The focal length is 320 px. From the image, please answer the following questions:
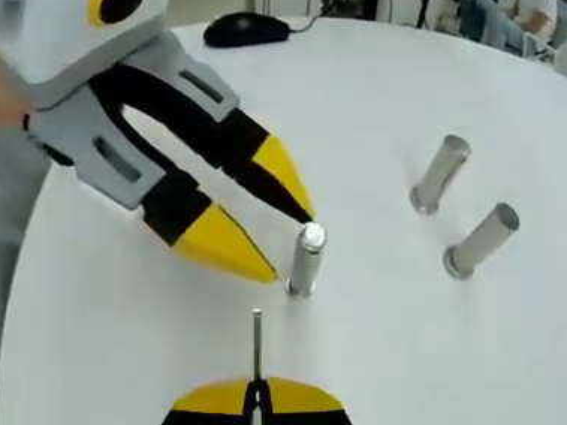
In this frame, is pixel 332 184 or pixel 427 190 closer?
pixel 427 190

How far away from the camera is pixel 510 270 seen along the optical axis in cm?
20.2

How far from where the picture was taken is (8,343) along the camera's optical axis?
0.151 metres

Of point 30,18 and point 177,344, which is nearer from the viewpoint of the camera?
point 30,18

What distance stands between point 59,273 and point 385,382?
9.17 inches

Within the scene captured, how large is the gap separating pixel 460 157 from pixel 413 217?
0.062m

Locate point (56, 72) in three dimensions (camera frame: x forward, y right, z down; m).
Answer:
(0.086, -0.081, -0.054)

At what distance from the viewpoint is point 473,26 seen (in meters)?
1.556

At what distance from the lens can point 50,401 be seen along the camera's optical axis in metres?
0.135

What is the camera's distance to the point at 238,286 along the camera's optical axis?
19.0 centimetres

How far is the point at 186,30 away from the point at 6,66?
38.6 cm

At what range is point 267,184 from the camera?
15.4 cm

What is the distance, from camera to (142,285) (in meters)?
0.187

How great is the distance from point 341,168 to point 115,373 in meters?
0.217

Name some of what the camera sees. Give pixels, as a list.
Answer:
- cotter pin (256, 346)

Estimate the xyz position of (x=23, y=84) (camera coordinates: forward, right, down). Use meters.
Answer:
(0.082, -0.095, -0.052)

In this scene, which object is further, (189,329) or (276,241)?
(276,241)

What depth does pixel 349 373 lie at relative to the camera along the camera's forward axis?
0.533ft
